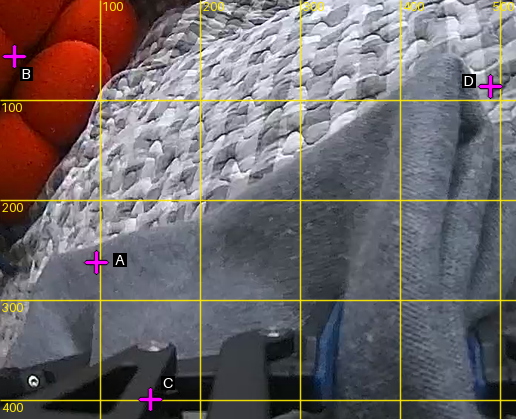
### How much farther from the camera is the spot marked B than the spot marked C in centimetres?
Just about 51.5 cm.

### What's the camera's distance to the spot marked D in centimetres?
Estimated at 21.2 cm.

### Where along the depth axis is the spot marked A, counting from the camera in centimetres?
28.9 cm.

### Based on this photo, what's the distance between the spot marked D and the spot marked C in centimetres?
I'd say 19.1 cm.

